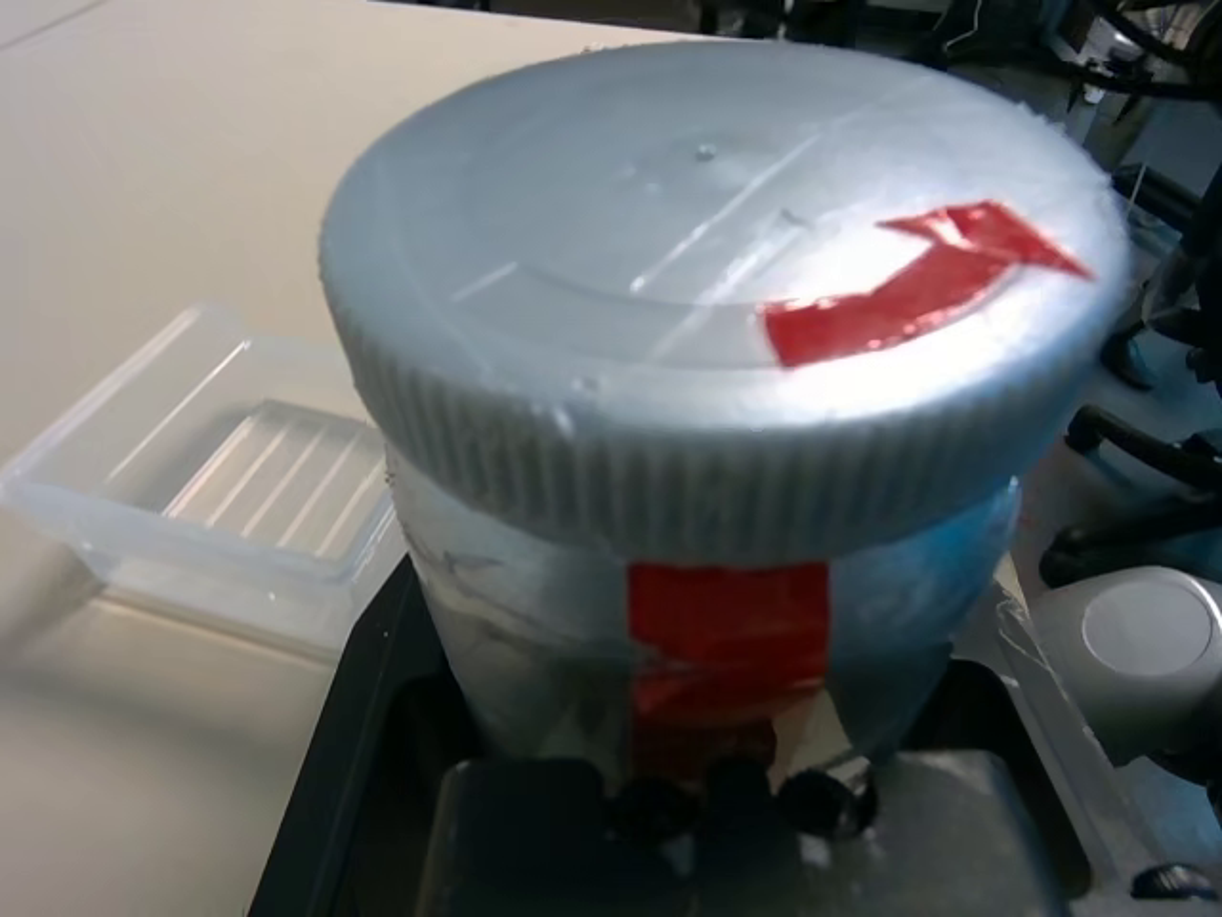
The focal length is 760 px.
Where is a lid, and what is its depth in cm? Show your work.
Location: (707, 266)
Edges: (329, 302), (1112, 302)
Apparent span = 1112 − 329 = 783 px
Real span ≈ 5.8 cm
Distance from the camera = focal length × real span / apparent span = 760 × 5.8 / 783 = 5.6 cm
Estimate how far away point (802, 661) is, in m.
0.062
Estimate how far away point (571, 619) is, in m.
0.062
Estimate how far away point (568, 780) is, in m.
0.063
